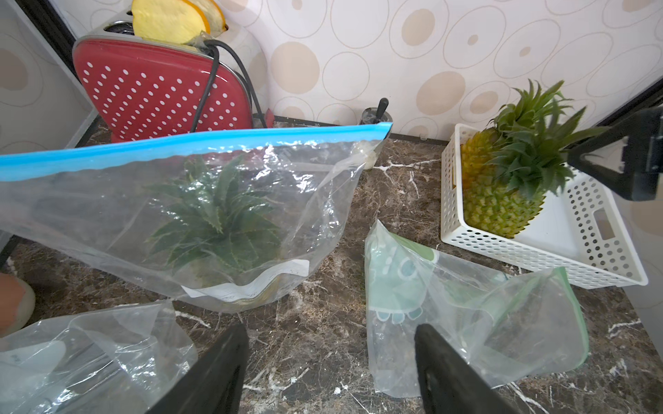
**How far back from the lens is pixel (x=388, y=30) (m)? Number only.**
0.436

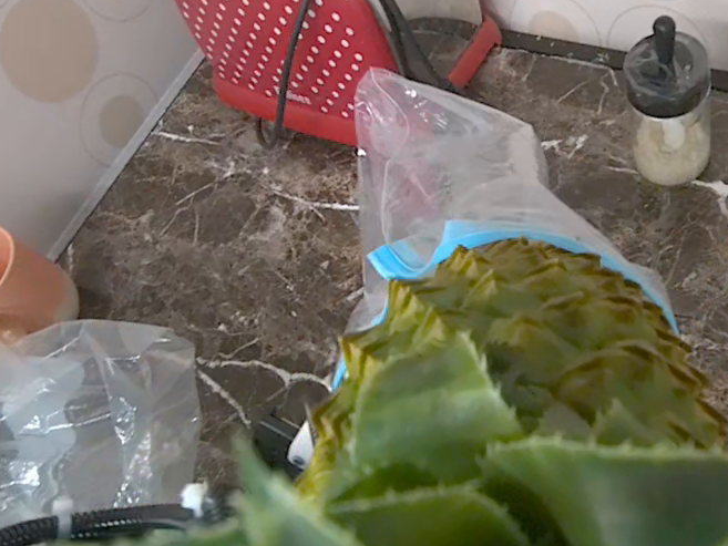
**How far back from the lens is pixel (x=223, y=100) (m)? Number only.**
0.840

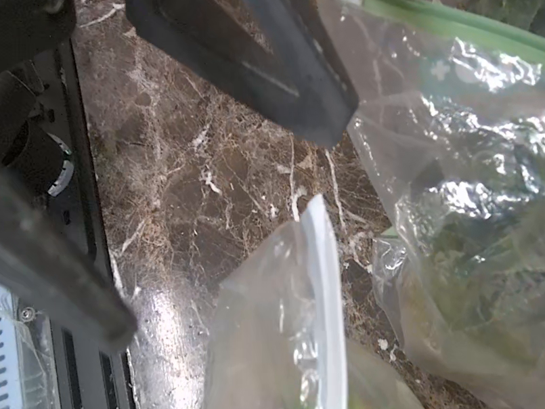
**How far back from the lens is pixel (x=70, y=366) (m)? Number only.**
0.422

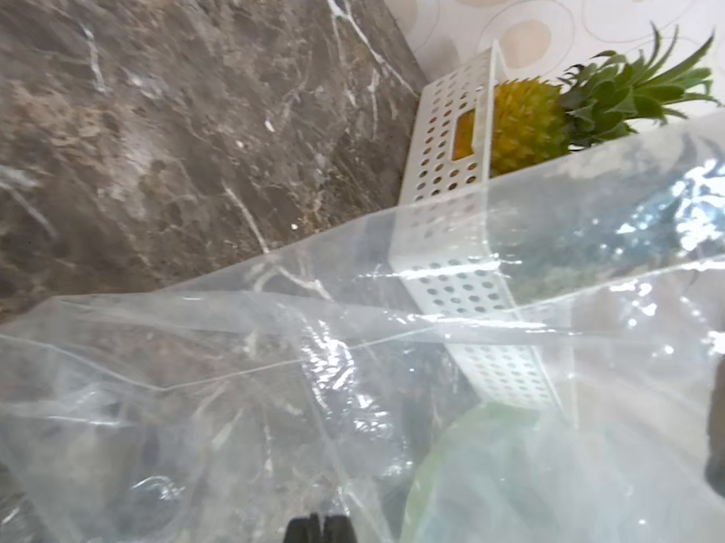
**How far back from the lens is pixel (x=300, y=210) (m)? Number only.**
0.275

